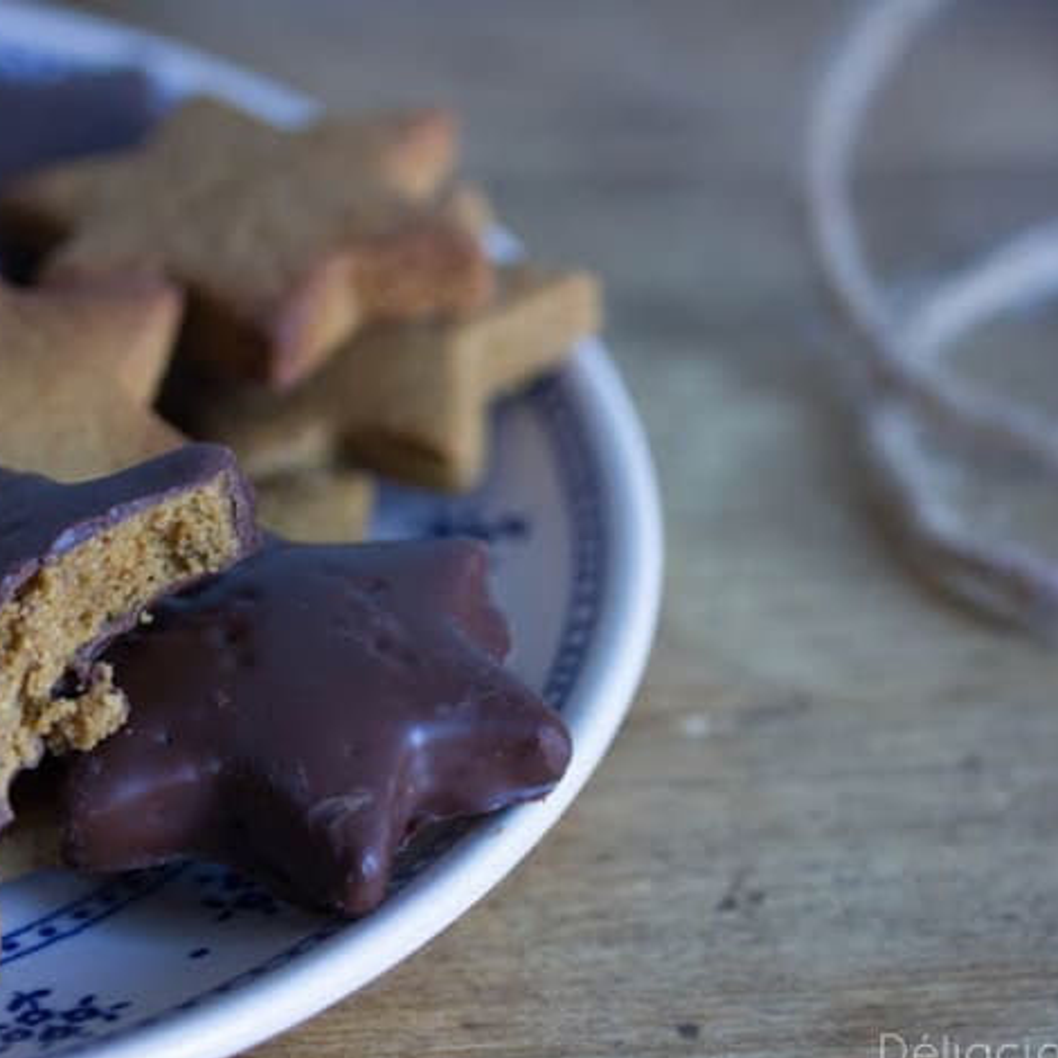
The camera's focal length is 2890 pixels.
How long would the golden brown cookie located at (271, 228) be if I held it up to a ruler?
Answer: 66 millimetres
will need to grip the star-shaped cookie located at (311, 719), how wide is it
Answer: 52 millimetres
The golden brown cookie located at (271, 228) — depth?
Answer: 403 millimetres
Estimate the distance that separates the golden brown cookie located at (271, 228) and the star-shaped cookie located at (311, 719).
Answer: 98 millimetres
